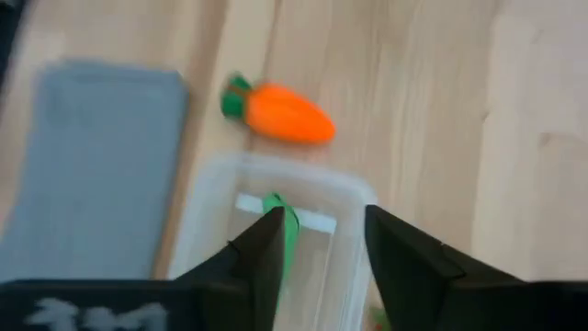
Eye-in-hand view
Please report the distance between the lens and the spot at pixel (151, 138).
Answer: About 9.6 inches
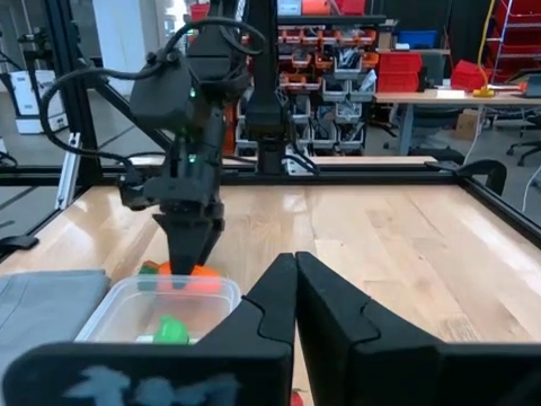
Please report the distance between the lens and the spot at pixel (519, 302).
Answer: About 15.6 inches
